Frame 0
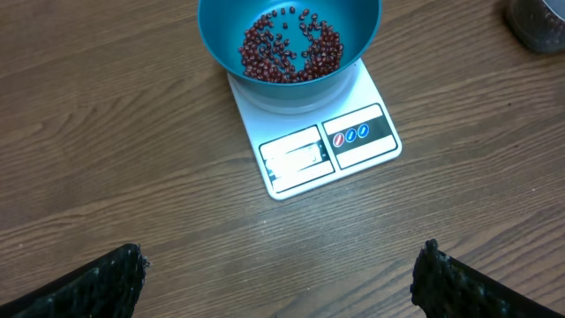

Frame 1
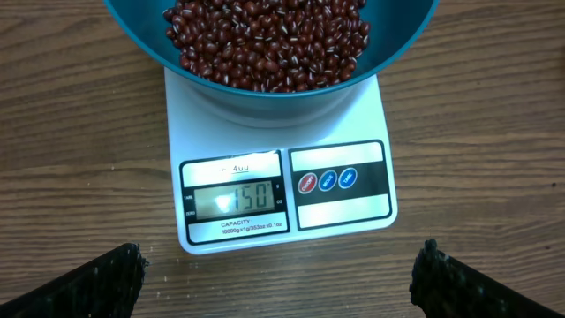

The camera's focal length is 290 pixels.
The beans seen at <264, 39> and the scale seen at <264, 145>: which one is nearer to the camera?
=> beans
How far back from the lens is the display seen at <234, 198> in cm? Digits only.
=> 19.3
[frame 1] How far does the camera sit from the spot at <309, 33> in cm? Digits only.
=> 17.4
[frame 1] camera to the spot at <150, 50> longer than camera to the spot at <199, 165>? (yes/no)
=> No.
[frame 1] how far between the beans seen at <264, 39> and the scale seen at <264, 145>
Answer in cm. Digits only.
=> 6.7
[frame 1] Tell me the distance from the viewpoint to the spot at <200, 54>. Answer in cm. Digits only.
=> 17.0
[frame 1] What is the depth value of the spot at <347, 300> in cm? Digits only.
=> 20.4
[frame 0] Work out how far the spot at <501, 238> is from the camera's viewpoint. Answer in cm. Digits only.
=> 28.9
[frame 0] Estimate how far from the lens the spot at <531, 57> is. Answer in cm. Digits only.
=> 34.3
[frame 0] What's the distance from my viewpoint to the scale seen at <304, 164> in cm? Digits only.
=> 30.4
